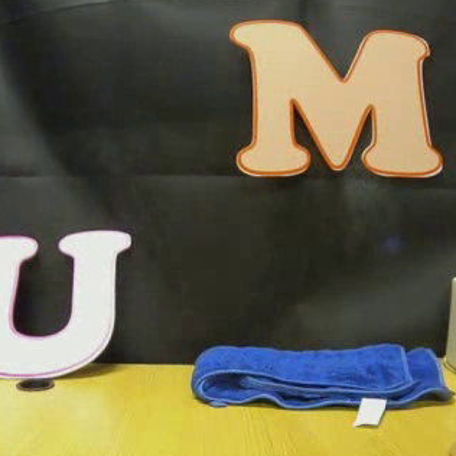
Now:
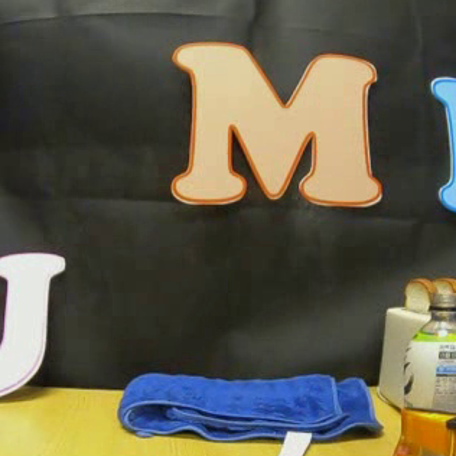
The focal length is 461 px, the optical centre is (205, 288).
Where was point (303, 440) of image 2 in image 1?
[378, 407]
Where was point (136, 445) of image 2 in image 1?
[210, 415]
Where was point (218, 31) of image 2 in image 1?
[271, 9]
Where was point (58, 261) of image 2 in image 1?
[124, 238]
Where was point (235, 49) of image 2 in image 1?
[291, 27]
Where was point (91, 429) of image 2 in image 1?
[164, 401]
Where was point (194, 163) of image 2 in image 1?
[257, 137]
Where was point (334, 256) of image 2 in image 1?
[399, 226]
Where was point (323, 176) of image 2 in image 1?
[385, 148]
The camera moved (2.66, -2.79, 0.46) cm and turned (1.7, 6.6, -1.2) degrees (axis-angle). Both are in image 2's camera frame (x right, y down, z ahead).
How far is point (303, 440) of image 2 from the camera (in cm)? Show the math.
Same point in image 1: (378, 407)
Lens distortion: too large to triangulate
Depth: about 52.0 cm
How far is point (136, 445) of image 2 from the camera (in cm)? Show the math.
Same point in image 1: (210, 415)
Lens distortion: too large to triangulate
Depth: about 52.1 cm
